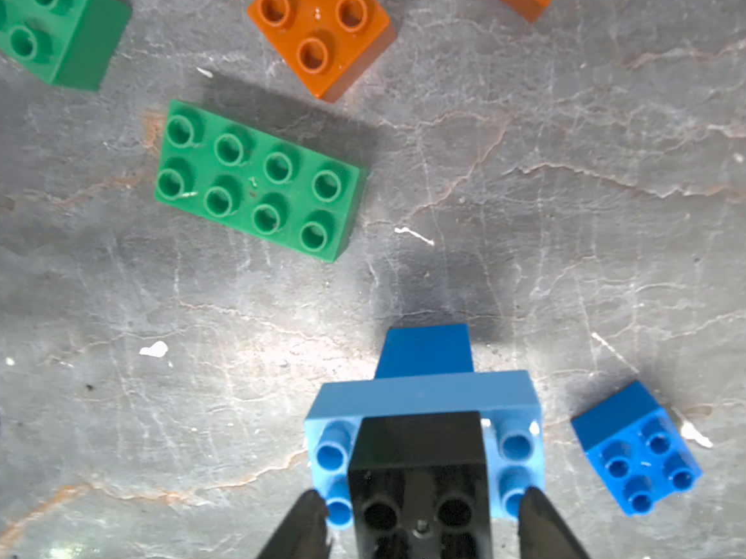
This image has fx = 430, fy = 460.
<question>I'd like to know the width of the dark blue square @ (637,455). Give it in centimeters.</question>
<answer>3.1 centimeters.</answer>
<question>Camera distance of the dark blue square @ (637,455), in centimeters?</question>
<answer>15.7 centimeters.</answer>
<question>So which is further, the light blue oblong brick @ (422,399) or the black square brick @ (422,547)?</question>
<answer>The light blue oblong brick.</answer>
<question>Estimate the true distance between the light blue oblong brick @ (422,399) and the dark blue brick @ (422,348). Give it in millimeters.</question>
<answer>33 millimeters.</answer>
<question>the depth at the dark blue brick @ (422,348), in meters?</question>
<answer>0.153 meters.</answer>
